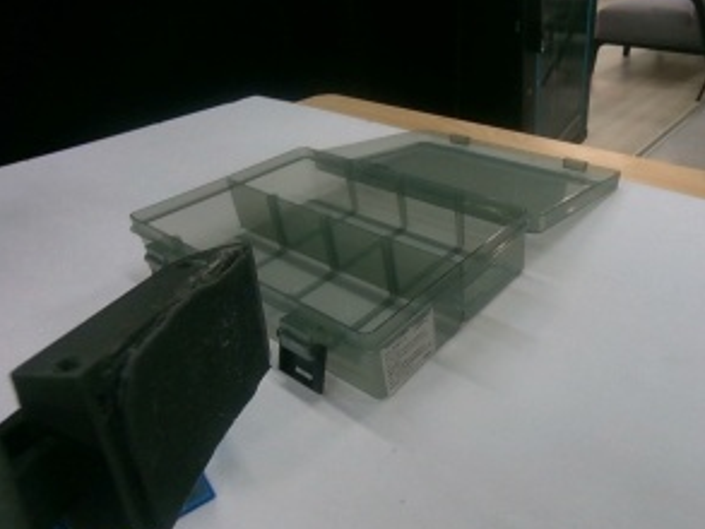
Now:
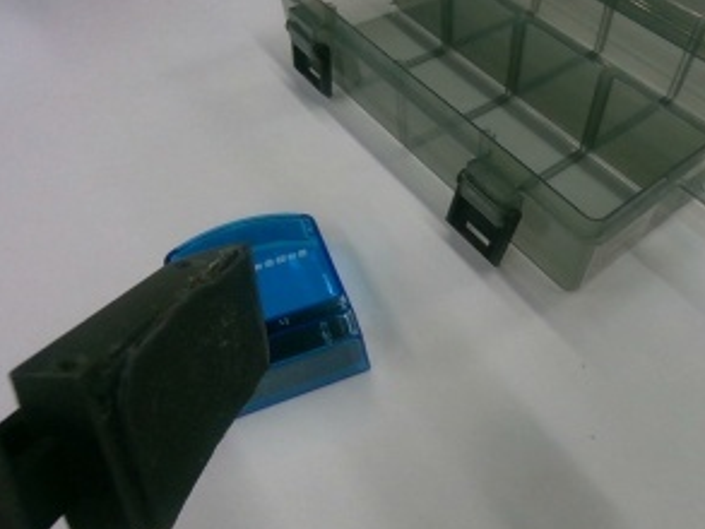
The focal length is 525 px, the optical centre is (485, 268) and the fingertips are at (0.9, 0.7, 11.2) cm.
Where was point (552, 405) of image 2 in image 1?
[369, 485]
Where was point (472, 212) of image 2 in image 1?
[296, 357]
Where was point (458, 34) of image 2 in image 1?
[292, 238]
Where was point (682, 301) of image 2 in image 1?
[473, 386]
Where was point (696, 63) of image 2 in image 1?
[466, 218]
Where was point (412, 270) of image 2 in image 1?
[253, 414]
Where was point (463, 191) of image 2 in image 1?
[282, 342]
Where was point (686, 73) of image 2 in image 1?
[463, 226]
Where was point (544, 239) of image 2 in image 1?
[359, 365]
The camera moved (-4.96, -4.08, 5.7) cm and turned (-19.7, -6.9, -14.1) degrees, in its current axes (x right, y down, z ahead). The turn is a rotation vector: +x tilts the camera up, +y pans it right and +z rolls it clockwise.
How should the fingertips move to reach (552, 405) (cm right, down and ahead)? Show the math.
In image 1: (369, 485)
Lens distortion: small
With the camera's turn undone = (369, 485) rotated by (19.7, 6.9, 14.1) degrees = (416, 269)
Shift in x = 416 − 552 = -136 px
Pixels from centre = 416 − 485 = -69 px
Depth = (focal length × move right − pixels from centre × move ahead) ÷ shift = (525 × (-4.96) − (-69) × 5.7) ÷ (-136) = (-2604 − (-393.3)) ÷ (-136) = -2210.7 ÷ (-136) = 16.3 cm
Right of the camera = (x − centre x) × depth ÷ focal length = (552 − 485) × 16.3 ÷ 525 = 2.1 cm
Down from the camera = (y − centre y) × depth ÷ focal length = (405 − 268) × 16.3 ÷ 525 = 4.3 cm
From the fingertips = (right, down, depth) − fingertips = (2.1, 4.3, 16.3) − (0.9, 0.7, 11.2) = (1.2, 3.6, 5.1) cm
Between the fingers? no
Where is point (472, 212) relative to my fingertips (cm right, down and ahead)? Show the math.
In image 1: (296, 357)
Lens distortion: small
With the camera's turn undone = (296, 357) rotated by (19.7, 6.9, 14.1) degrees = (369, 136)
Shift in x = 369 − 472 = -103 px
Pixels from centre = 369 − 485 = -116 px
Depth = (focal length × move right − pixels from centre × move ahead) ÷ shift = (525 × (-4.96) − (-116) × 5.7) ÷ (-103) = (-2604 − (-661.2)) ÷ (-103) = -1942.8 ÷ (-103) = 18.9 cm
Right of the camera = (x − centre x) × depth ÷ focal length = (472 − 485) × 18.9 ÷ 525 = -0.5 cm
Down from the camera = (y − centre y) × depth ÷ focal length = (212 − 268) × 18.9 ÷ 525 = -2.0 cm
From the fingertips = (right, down, depth) − fingertips = (-0.5, -2.0, 18.9) − (0.9, 0.7, 11.2) = (-1.4, -2.7, 7.7) cm
Between the fingers? no
